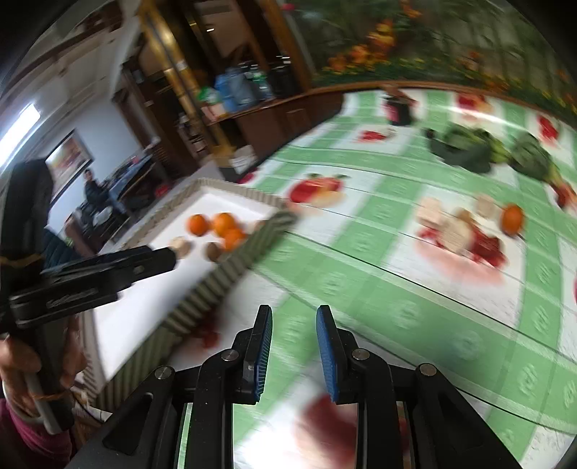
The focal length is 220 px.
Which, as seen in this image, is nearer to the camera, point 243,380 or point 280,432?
point 243,380

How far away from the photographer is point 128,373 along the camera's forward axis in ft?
0.503

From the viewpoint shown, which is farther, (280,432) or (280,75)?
(280,75)

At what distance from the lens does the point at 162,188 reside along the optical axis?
3.327 metres

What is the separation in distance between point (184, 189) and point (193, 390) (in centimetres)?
36.8

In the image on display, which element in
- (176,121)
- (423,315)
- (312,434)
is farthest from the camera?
(176,121)

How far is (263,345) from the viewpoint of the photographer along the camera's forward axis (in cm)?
9.0

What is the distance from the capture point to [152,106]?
7.889 feet

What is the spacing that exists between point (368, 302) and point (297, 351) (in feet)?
0.222

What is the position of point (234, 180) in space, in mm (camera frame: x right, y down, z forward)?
(-105, -143, 393)

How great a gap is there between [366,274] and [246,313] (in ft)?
0.374

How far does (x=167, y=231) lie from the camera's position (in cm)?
34.5

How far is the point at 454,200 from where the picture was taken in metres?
0.197

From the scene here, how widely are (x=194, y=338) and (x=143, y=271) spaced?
0.335 ft

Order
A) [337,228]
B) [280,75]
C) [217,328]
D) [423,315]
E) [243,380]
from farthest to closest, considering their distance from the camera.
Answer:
1. [280,75]
2. [337,228]
3. [217,328]
4. [423,315]
5. [243,380]

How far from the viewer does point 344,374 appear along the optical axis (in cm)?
7.1

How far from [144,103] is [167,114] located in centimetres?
48.9

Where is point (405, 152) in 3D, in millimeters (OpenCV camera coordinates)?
(180, -163, 288)

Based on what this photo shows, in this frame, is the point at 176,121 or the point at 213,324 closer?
the point at 213,324

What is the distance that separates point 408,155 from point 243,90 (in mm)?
1484

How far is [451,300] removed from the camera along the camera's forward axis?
0.139 meters

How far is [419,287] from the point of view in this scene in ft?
0.518

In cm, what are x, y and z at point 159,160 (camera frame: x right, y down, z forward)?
(-228.8, -169.0, 313.3)
